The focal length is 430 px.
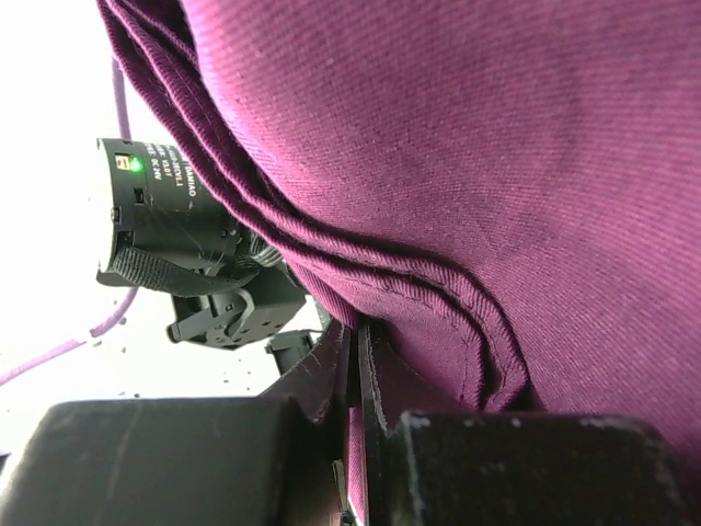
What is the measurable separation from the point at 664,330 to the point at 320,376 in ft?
0.197

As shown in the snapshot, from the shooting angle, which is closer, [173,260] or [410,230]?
[410,230]

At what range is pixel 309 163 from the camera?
0.078 m

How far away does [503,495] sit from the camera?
0.029 meters

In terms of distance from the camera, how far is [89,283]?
0.672 metres

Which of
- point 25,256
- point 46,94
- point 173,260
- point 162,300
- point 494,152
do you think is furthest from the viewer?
point 25,256

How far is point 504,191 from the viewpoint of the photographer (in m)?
0.069

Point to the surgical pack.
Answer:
(493, 164)

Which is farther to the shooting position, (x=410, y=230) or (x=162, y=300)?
(x=162, y=300)

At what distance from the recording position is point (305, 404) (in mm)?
71

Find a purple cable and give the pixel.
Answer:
(46, 357)

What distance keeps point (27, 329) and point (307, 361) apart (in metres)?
0.703

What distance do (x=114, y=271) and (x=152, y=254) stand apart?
0.058ft

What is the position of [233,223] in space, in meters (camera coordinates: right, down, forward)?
(-0.056, -0.021, 0.193)

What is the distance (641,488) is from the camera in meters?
0.030

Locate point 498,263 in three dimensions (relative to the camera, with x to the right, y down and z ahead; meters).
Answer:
(0.026, -0.001, 0.081)

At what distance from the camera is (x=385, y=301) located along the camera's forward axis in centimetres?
10.2

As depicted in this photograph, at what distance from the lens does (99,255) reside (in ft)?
0.598

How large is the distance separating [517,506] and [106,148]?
0.601 feet
